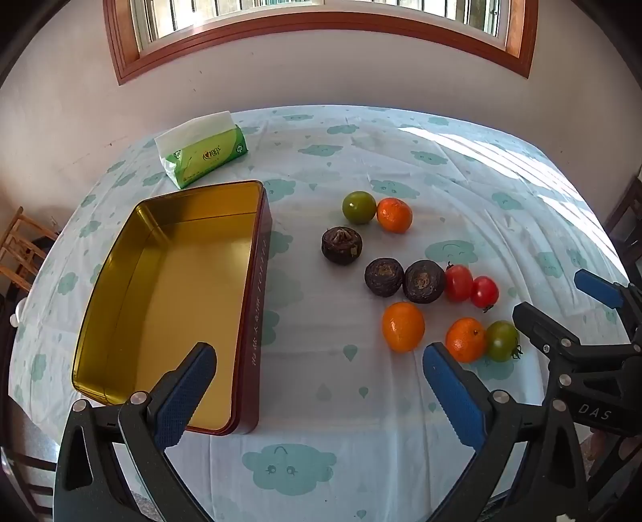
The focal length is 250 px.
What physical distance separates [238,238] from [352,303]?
0.144m

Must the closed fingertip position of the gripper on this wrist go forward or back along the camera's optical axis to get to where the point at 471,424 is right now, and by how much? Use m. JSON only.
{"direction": "back", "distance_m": 0.073}

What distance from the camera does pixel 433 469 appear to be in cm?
12.9

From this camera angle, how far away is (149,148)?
18.24 inches

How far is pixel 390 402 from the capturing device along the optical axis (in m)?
0.165

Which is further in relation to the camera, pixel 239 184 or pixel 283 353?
pixel 239 184

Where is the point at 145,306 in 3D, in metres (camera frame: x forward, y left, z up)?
(0.217, 0.186, -0.036)

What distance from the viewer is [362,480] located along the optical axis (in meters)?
0.131

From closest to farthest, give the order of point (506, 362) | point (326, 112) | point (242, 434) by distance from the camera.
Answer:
1. point (242, 434)
2. point (506, 362)
3. point (326, 112)

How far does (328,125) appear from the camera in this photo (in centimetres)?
43.2

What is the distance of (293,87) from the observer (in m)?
0.638

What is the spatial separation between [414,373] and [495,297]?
106 mm

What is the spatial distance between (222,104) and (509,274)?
0.924m

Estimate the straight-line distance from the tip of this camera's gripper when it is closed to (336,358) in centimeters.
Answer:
6.9

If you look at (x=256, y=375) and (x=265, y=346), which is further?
(x=265, y=346)

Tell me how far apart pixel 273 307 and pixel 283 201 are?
143mm

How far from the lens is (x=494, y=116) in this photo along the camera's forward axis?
0.618m

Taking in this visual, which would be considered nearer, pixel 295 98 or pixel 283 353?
pixel 283 353

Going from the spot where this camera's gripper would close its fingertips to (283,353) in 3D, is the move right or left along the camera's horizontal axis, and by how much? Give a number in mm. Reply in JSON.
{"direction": "left", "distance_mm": 29}

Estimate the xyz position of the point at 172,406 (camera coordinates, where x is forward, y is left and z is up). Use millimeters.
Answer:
(62, 48, -44)

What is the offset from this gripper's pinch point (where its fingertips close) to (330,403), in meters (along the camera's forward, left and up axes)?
(0.038, -0.009, -0.064)

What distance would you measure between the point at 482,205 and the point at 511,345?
0.728 ft

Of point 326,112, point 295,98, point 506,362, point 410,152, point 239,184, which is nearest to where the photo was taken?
point 506,362

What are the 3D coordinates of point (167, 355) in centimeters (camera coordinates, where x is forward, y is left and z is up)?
(18.8, 14.0, -7.6)

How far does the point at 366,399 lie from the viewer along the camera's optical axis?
0.169 m

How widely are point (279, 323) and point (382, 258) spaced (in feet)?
0.357

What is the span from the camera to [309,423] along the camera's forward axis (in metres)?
0.160
